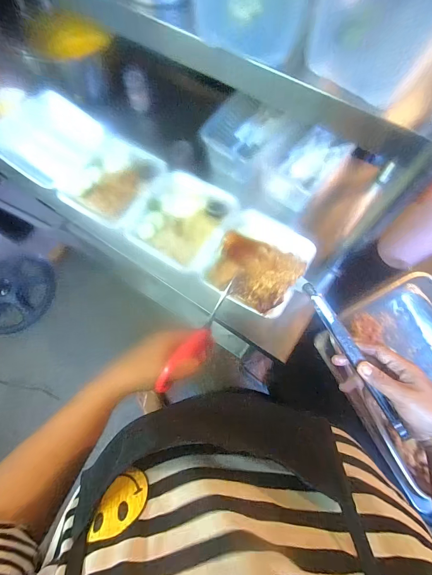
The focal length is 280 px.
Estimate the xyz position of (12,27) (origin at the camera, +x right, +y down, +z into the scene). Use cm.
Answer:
(-45.1, -57.5, 61.4)

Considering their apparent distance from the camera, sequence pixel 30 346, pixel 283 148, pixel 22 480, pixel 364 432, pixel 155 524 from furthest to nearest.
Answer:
1. pixel 30 346
2. pixel 283 148
3. pixel 364 432
4. pixel 22 480
5. pixel 155 524

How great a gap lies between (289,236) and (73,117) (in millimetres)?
543

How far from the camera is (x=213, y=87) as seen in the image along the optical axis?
66.8cm

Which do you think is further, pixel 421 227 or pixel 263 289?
pixel 421 227

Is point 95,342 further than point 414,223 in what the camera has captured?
Yes

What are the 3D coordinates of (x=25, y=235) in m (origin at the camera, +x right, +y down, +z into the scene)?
(-0.868, -0.238, 1.265)

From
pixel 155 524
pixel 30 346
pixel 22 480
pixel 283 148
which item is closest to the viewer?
pixel 155 524

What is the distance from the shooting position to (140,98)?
26.86 inches

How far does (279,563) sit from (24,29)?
0.988 metres

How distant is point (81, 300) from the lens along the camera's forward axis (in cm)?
132.0

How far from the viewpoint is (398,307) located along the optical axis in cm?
55.8

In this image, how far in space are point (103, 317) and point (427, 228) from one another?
1.261m

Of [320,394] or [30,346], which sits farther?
[30,346]

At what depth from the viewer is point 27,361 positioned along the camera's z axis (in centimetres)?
127.8

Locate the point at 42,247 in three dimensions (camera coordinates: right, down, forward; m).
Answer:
(-0.810, -0.189, 1.299)

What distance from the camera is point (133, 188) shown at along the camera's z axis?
0.575 metres

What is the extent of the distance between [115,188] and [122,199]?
31 millimetres

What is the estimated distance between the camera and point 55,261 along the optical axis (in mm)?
1330

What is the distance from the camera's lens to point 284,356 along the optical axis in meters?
0.494

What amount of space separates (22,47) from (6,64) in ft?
0.179

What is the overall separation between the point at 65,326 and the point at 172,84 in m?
1.108

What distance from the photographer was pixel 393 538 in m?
0.201
